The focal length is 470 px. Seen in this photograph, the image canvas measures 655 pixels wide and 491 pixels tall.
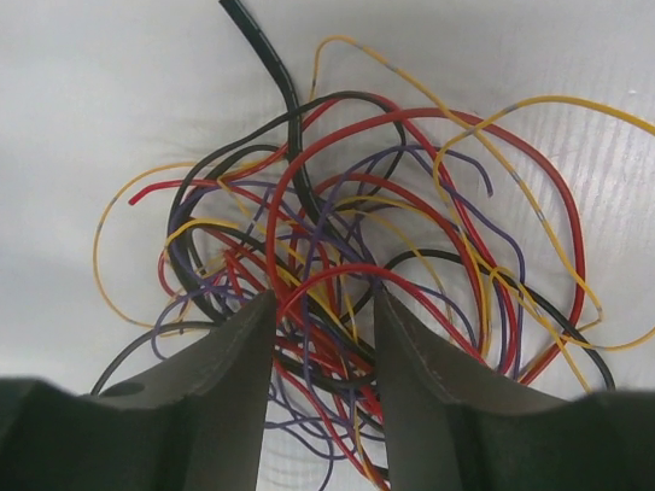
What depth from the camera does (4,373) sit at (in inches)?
11.69

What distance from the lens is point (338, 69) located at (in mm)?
204

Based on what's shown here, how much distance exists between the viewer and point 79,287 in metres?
0.266

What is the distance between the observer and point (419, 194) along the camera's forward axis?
0.205m

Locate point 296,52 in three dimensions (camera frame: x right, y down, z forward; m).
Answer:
(-0.014, -0.085, 0.207)

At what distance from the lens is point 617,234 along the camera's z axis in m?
0.187

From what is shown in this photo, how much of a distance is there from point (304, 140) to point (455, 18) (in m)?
0.079

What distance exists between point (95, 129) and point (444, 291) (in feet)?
0.632

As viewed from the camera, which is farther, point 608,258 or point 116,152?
point 116,152

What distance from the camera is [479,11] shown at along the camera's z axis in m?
0.184

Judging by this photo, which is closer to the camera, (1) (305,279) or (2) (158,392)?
(2) (158,392)

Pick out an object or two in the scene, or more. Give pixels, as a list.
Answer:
- thick black cable (264,48)

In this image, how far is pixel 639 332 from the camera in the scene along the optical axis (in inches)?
7.53

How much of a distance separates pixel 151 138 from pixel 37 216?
0.292ft

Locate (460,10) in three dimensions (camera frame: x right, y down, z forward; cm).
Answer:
(5.3, -9.3, 18.6)

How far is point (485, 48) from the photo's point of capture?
0.186m

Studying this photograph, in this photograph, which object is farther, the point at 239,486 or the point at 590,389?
the point at 590,389

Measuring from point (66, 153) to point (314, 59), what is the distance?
0.473ft
